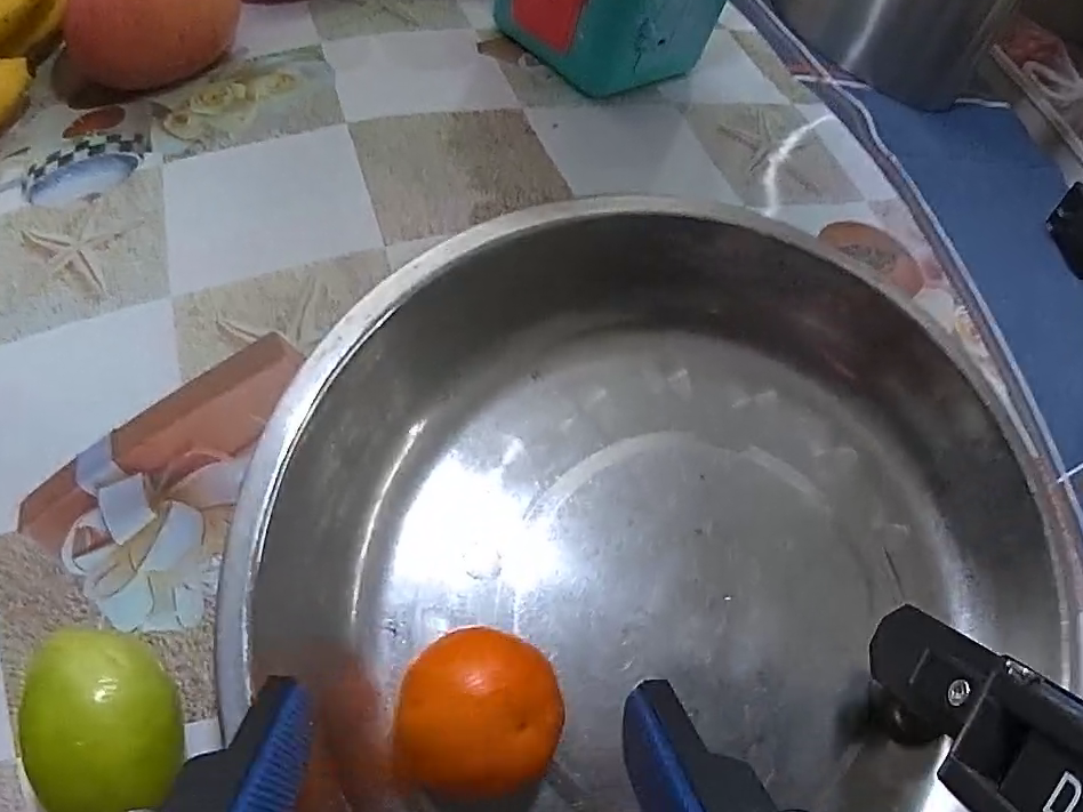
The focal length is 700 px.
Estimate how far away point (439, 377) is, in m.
0.180
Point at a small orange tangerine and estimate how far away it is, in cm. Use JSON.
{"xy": [476, 714], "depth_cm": 13.6}
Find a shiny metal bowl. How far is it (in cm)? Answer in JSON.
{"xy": [678, 250], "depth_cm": 18.7}
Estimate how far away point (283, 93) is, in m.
0.229
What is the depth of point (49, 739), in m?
0.123
